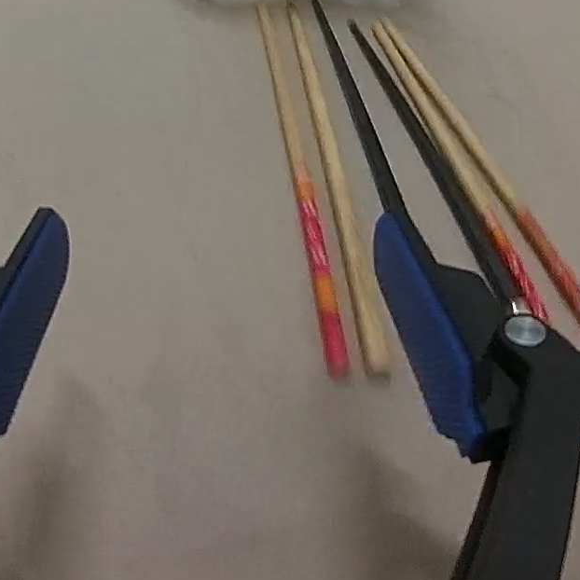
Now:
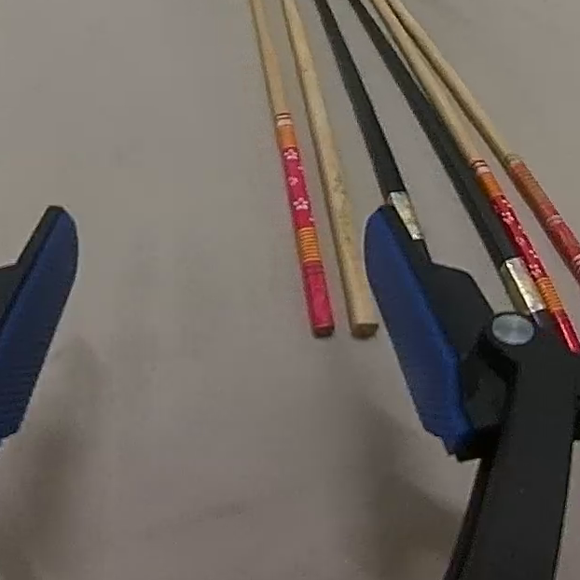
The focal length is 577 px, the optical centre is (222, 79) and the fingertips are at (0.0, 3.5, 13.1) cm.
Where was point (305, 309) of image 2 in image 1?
[321, 359]
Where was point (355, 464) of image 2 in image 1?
[362, 506]
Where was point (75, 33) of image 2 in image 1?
[98, 81]
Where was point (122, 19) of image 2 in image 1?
[143, 67]
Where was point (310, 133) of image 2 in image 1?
[327, 187]
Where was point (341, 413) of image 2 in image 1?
[348, 460]
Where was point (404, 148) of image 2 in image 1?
[416, 200]
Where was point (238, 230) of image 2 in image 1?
[258, 284]
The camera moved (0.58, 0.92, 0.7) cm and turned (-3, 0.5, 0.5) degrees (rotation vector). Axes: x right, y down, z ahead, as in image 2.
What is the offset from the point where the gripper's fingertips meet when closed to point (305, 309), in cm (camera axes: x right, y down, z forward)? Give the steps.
Match in image 1: (321, 359)
Lens distortion: too large to triangulate
Depth by eye ~ 15.0 cm
Right of the camera ~ 2.3 cm
Down from the camera ~ 6.4 cm
Offset = (right, down, depth) - fingertips = (2.3, 6.4, 15.0) - (0.0, 3.5, 13.1) = (2.3, 2.9, 1.9) cm
Would the fingertips close on that exact spot? no
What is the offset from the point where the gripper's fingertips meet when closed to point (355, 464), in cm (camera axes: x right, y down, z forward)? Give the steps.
Match in image 1: (362, 506)
Lens distortion: too large to triangulate
Depth by eye ~ 11.2 cm
Right of the camera ~ 3.2 cm
Down from the camera ~ 9.2 cm
Offset = (right, down, depth) - fingertips = (3.2, 9.2, 11.2) - (0.0, 3.5, 13.1) = (3.2, 5.7, -1.9) cm
Would the fingertips close on that exact spot? no
